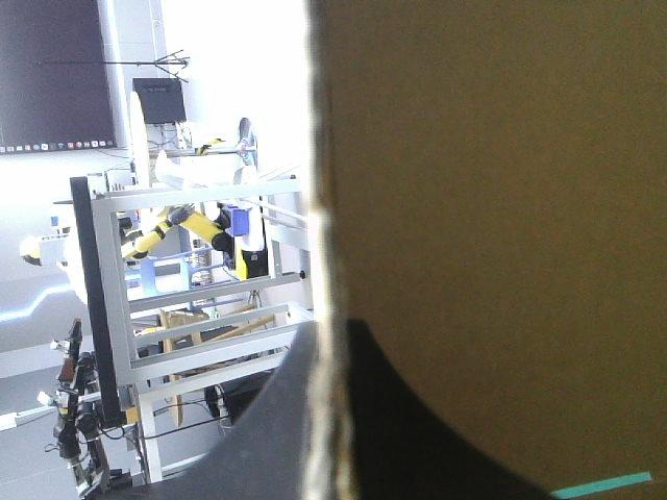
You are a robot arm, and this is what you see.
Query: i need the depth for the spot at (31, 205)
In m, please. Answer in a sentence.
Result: Seen from the camera, the spot at (31, 205) lies at a depth of 4.888m.
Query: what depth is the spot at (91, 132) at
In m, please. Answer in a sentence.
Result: The spot at (91, 132) sits 5.136m from the camera.
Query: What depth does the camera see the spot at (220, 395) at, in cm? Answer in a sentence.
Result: The depth of the spot at (220, 395) is 266.6cm.
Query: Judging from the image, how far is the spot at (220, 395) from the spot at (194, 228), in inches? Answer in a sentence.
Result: From the spot at (220, 395) to the spot at (194, 228) it is 93.5in.
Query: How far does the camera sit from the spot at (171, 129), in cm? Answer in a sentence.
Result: Seen from the camera, the spot at (171, 129) lies at a depth of 545.2cm.
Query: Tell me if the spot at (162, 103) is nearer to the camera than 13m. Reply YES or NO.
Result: YES
